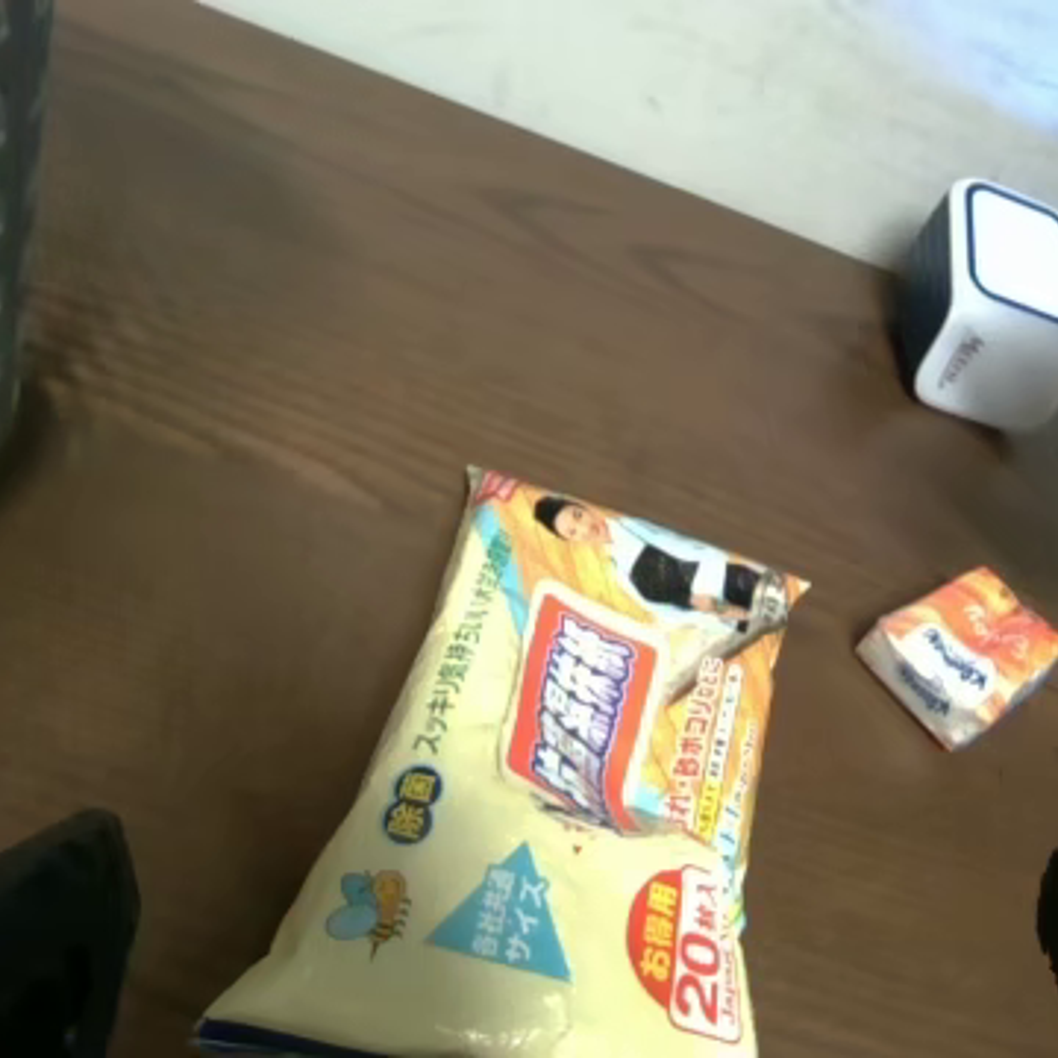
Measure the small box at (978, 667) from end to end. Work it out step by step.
True size ≈ 5.2 cm
Edge pixels: (914, 603), (1016, 705)
Size in the image = √((1016 − 914)² + (705 − 603)²) = 144 px
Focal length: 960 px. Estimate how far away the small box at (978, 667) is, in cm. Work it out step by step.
Depth = focal length × true size / size in the image = 960 × 5.2 / 144 = 34.7 cm
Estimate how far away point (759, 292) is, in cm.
55.1
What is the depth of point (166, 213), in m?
0.412
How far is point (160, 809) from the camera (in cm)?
25.1
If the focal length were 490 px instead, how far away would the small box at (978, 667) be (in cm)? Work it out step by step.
Depth = focal length × true size / size in the image = 490 × 5.2 / 144 = 17.7 cm
